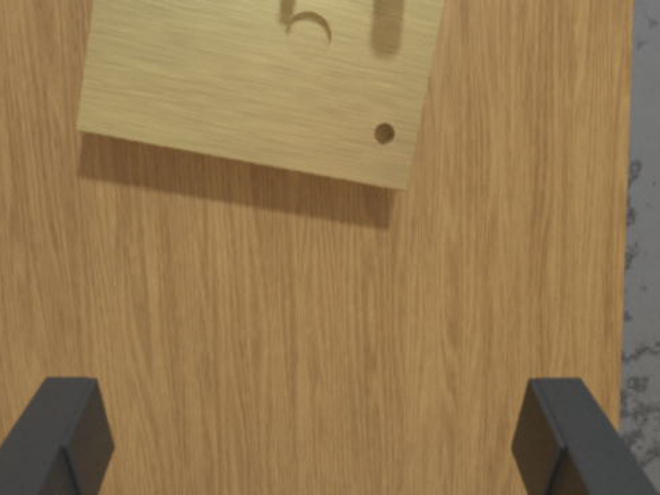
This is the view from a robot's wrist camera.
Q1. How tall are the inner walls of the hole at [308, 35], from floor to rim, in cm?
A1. 0.4 cm

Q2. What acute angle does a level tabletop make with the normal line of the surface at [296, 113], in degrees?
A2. 90 deg

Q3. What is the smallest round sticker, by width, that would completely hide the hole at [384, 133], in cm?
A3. 1.3 cm

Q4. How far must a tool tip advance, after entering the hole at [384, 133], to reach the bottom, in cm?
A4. 1.5 cm

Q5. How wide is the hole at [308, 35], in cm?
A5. 2.8 cm

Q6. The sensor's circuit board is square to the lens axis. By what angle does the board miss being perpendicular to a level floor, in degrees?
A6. 76 deg

